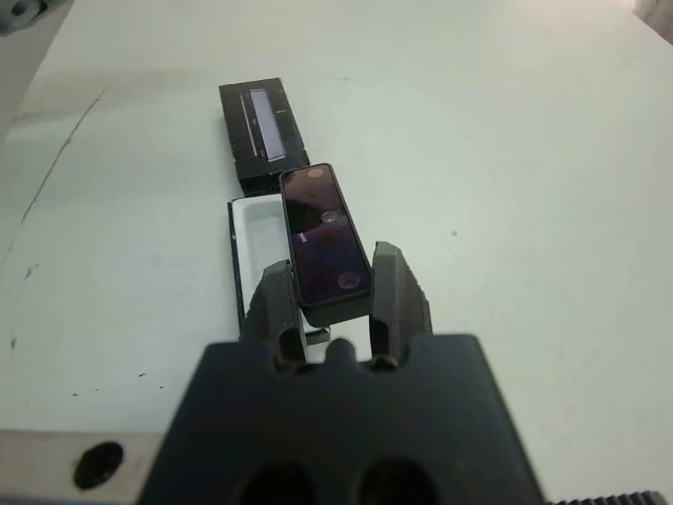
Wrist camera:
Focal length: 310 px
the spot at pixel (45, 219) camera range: 22.2 centimetres
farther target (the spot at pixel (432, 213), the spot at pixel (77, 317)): The spot at pixel (432, 213)
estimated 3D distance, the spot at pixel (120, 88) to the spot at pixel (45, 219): 15.6 centimetres
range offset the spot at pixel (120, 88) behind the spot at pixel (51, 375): 12.3 centimetres
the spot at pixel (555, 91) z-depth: 32.8 centimetres
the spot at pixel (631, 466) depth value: 16.6 centimetres
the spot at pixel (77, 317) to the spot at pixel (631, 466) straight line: 33.4 centimetres
